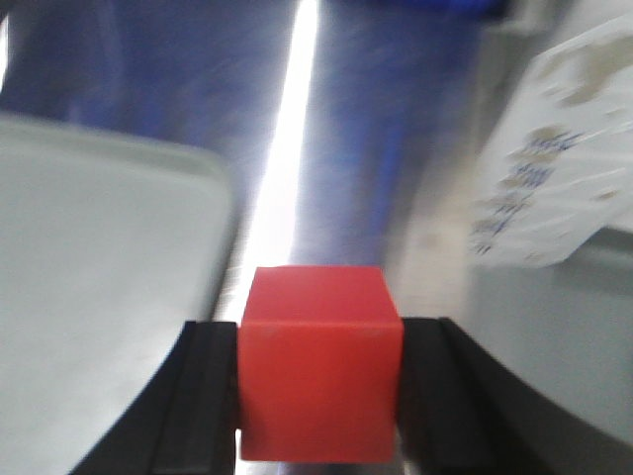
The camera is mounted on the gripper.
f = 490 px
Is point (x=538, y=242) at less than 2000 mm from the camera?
yep

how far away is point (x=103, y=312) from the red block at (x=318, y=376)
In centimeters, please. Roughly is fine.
18 cm

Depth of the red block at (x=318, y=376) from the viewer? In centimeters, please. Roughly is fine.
10 cm

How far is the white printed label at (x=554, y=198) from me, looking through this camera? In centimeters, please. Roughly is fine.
90 cm

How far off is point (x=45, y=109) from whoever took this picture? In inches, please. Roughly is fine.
11 in

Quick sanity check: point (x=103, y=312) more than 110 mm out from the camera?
yep

